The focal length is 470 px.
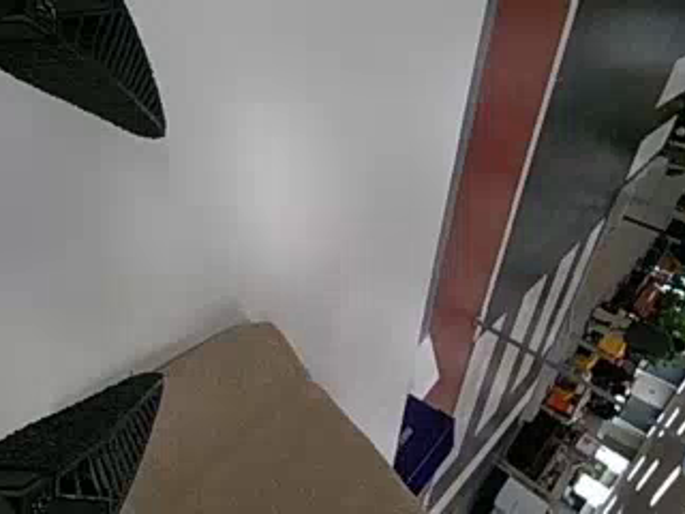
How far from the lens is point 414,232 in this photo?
1.828 feet

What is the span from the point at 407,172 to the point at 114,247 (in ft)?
1.00

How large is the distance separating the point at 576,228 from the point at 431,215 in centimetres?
502.6

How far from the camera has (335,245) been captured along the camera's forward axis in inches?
18.06

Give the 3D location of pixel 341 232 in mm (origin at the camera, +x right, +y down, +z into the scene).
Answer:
(-1, -24, 457)

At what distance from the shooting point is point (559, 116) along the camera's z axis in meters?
3.20

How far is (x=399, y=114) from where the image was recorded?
1.435 ft

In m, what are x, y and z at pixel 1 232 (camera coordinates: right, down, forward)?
(-0.174, -0.013, 0.237)

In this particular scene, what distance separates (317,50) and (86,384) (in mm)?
284

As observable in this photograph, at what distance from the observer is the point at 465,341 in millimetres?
3841

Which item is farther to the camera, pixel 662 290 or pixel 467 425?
pixel 662 290

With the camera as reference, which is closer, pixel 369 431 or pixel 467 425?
pixel 369 431

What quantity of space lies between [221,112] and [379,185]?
0.666ft

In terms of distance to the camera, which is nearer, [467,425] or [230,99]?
[230,99]

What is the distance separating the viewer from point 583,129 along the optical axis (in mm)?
3703

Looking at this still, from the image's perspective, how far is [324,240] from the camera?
442 millimetres

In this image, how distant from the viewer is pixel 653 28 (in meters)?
3.93
